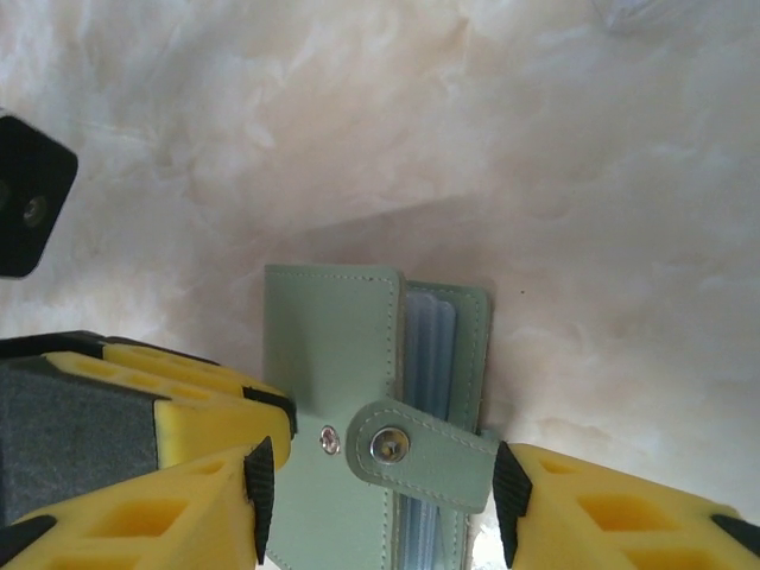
Question: The metal snap seen at (388, 448): how far in front of the fingers, along the direction the hand points (inches)?
Answer: 0.8 inches

